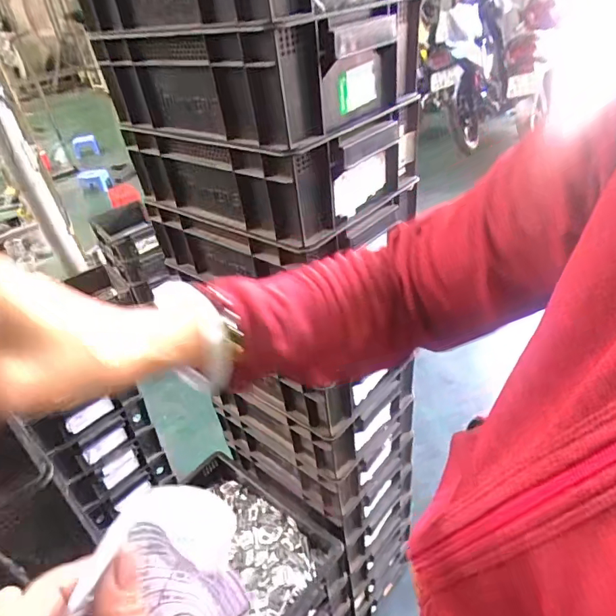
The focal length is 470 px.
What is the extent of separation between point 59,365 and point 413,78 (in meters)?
0.594

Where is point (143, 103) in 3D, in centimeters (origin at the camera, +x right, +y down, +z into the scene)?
(-20.4, -25.4, 58.0)

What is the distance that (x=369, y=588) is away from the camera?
1082mm

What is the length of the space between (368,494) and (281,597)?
0.745 ft

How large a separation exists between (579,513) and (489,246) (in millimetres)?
155

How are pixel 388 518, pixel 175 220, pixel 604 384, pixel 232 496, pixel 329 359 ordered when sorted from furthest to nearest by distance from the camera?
pixel 388 518 > pixel 232 496 > pixel 175 220 > pixel 329 359 > pixel 604 384

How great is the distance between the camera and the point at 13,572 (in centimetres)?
32.0

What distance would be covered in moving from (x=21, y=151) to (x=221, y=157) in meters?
1.932

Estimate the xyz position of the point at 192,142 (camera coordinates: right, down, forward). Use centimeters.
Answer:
(-13.7, -19.6, 55.6)

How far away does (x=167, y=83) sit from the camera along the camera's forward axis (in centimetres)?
53.7

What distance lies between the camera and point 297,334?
28.7 centimetres

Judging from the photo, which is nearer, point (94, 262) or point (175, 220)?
point (175, 220)

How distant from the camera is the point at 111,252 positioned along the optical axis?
196.1cm

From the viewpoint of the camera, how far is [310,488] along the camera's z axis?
33.80 inches

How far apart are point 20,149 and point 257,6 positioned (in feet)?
6.395

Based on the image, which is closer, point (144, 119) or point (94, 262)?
point (144, 119)

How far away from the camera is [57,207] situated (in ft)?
6.961

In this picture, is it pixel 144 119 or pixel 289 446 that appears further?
pixel 289 446

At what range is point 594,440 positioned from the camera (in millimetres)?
194

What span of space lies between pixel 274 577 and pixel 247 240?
576 mm

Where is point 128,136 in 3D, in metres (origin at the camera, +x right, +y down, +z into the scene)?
(-0.245, -0.233, 0.638)

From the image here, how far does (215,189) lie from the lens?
1.900ft

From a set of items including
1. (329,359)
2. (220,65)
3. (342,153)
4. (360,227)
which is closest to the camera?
(329,359)
